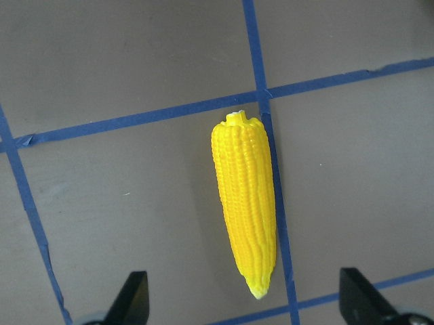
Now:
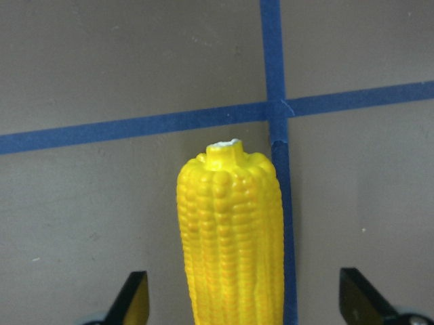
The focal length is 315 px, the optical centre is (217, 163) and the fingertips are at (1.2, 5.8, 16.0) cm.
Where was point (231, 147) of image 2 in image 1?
[239, 114]
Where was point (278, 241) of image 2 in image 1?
[268, 163]
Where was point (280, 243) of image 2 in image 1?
[269, 165]
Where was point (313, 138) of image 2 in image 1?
[284, 110]
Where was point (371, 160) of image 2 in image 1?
[319, 121]
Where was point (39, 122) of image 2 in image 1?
[130, 110]
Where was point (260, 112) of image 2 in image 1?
[253, 96]
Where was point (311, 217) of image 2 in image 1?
[287, 157]
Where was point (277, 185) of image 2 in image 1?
[265, 133]
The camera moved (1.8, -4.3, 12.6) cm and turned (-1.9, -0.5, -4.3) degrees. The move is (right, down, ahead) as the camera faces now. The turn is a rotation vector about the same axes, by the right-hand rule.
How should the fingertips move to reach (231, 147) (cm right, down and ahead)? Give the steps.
Same point in image 1: (239, 114)
Lens distortion: small
Corrected for the turn = (239, 114) rotated by (1.9, 0.5, 4.3) degrees = (246, 105)
Shift in y = 105 − 147 = -42 px
Pixels from centre = 105 − 163 = -58 px
Depth = (focal length × move down − pixels from centre × move ahead) / shift = (315 × (-4.3) − (-58) × 12.6) / (-42) = (-1354.5 − (-730.8)) / (-42) = -623.7 / (-42) = 14.9 cm
Right of the camera = (x − centre x) × depth / focal length = (231 − 217) × 14.9 / 315 = 0.7 cm
Down from the camera = (y − centre y) × depth / focal length = (147 − 163) × 14.9 / 315 = -0.8 cm
From the fingertips = (right, down, depth) − fingertips = (0.7, -0.8, 14.9) − (1.2, 5.8, 16.0) = (-0.5, -6.6, -1.1) cm
Would closing now pinch that exact spot? no
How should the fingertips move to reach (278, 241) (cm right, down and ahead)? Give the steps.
Same point in image 1: (268, 163)
Lens distortion: small
Corrected for the turn = (268, 163) rotated by (1.9, 0.5, 4.3) degrees = (271, 156)
Shift in y = 156 − 241 = -85 px
Pixels from centre = 156 − 163 = -7 px
Depth = (focal length × move down − pixels from centre × move ahead) / shift = (315 × (-4.3) − (-7) × 12.6) / (-85) = (-1354.5 − (-88.2)) / (-85) = -1266.3 / (-85) = 14.9 cm
Right of the camera = (x − centre x) × depth / focal length = (278 − 217) × 14.9 / 315 = 2.9 cm
Down from the camera = (y − centre y) × depth / focal length = (241 − 163) × 14.9 / 315 = 3.7 cm
From the fingertips = (right, down, depth) − fingertips = (2.9, 3.7, 14.9) − (1.2, 5.8, 16.0) = (1.7, -2.1, -1.1) cm
Would closing now pinch that exact spot? no
